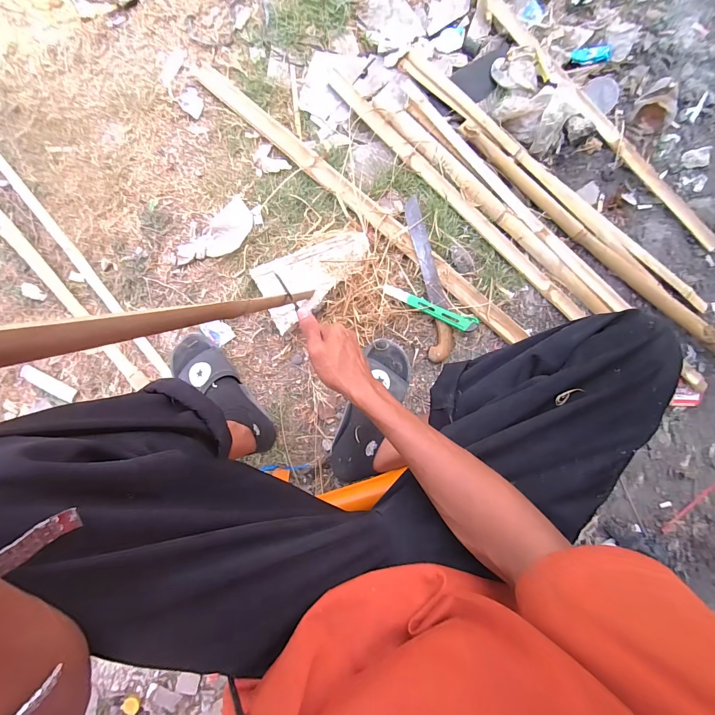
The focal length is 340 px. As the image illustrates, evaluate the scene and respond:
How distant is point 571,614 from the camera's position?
221 mm

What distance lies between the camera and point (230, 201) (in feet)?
2.254

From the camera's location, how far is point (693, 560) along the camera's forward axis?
2.302 feet

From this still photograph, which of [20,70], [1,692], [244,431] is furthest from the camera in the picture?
[20,70]

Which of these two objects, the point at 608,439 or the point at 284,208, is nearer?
the point at 608,439

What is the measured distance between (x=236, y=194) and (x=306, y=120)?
0.704 ft

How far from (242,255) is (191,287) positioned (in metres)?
0.121

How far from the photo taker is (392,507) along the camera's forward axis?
1.224ft

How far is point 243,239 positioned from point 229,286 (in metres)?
0.095

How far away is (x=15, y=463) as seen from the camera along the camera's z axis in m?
0.210

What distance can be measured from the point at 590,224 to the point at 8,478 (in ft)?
2.933

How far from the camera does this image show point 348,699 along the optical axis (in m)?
0.242

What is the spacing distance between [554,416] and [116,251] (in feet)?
2.629

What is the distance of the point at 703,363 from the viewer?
2.297 ft

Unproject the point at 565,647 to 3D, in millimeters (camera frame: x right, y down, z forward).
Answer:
(126, 175, 208)

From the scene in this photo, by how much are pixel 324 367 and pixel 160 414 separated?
196 mm

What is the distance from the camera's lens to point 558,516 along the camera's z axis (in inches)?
14.34

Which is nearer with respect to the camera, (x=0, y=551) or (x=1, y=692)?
(x=1, y=692)

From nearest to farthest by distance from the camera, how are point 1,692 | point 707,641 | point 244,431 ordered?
point 1,692 → point 707,641 → point 244,431

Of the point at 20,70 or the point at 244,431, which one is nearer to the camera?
the point at 244,431

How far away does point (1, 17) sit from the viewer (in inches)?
26.94

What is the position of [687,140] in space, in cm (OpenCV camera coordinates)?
(69.9, -46.1, 72.8)

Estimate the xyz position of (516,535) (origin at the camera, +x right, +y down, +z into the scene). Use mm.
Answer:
(136, 152, 294)
